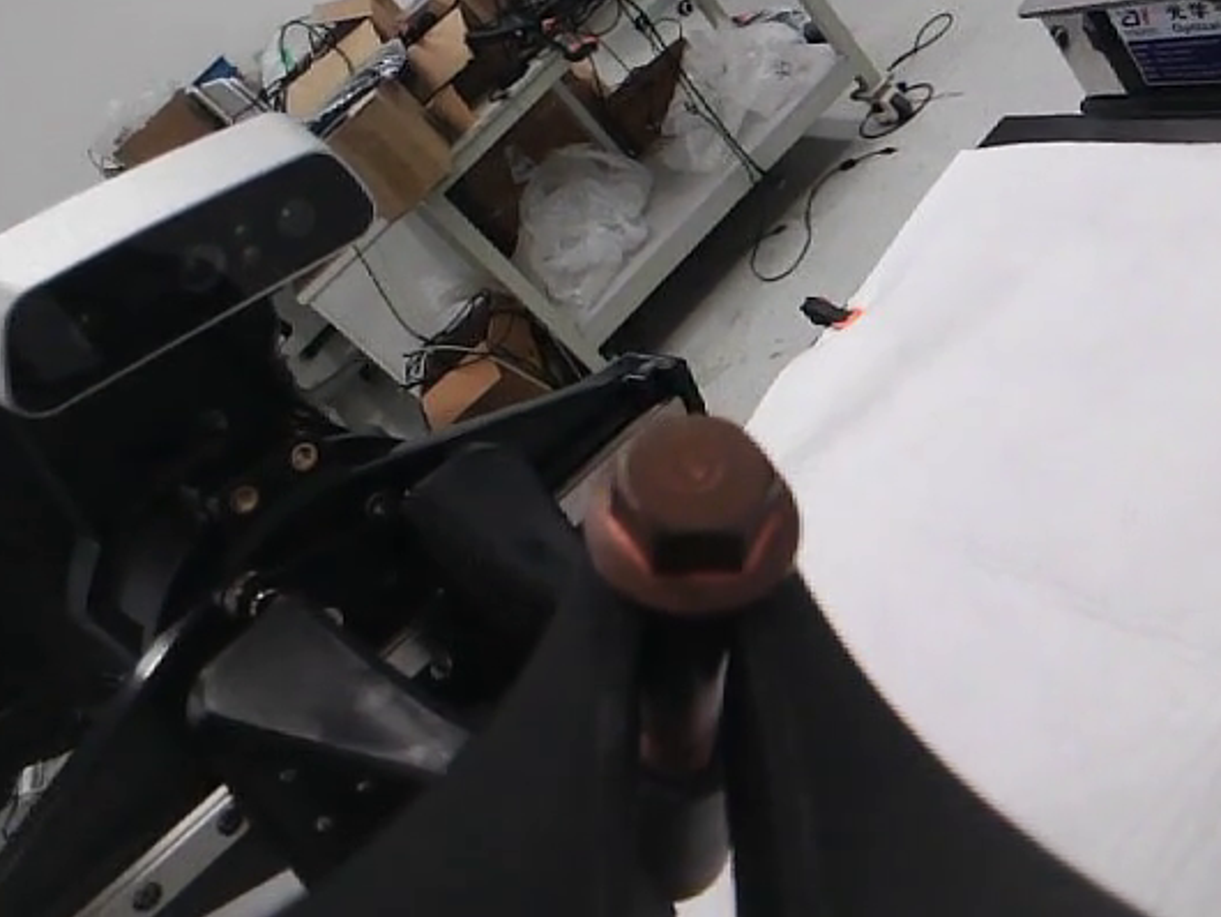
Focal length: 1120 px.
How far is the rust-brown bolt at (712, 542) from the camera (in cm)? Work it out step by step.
Physical size ≈ 1.8 cm
Opposite edges: (624, 454), (764, 595)
Size in pixels = sqrt((764 - 624)^2 + (595 - 454)^2) = 199 px
Depth = focal length * physical size / size in pixels = 1120 * 1.8 / 199 = 10.1 cm
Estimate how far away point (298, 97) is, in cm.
278.6
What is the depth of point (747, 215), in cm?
282.9
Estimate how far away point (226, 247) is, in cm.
21.1
